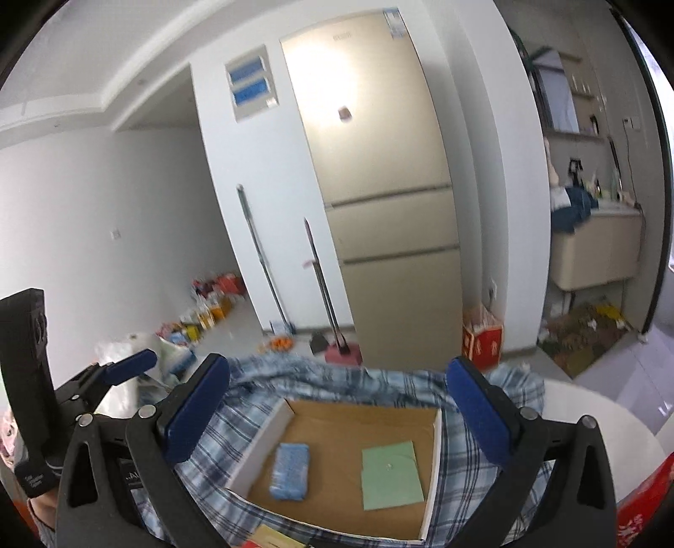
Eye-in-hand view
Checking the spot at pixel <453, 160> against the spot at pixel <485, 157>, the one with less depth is the spot at pixel <485, 157>.
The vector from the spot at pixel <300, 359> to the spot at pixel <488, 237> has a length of 126 cm.
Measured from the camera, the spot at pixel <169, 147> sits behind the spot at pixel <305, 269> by 64 cm.
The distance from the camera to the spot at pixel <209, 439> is 35 cm.
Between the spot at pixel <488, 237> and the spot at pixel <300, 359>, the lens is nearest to the spot at pixel <300, 359>.
